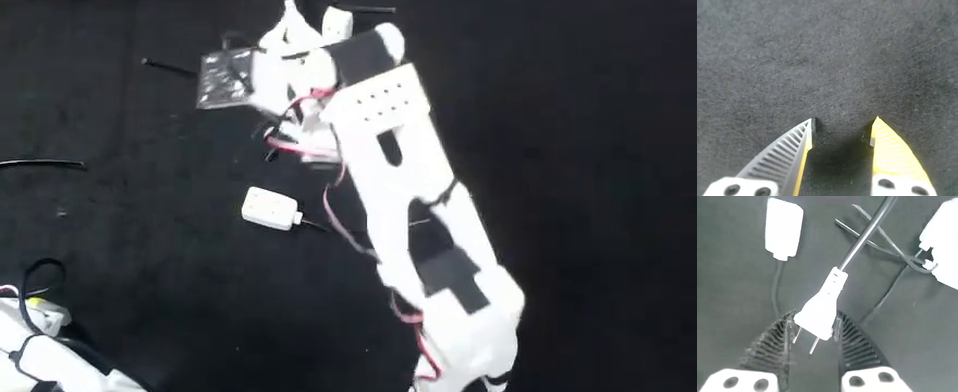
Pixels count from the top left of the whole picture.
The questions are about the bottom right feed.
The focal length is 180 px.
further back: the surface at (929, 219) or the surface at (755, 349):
the surface at (929, 219)
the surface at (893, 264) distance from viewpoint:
0.242 m
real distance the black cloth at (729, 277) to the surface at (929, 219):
0.249 m
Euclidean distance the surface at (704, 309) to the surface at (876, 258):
0.217 m
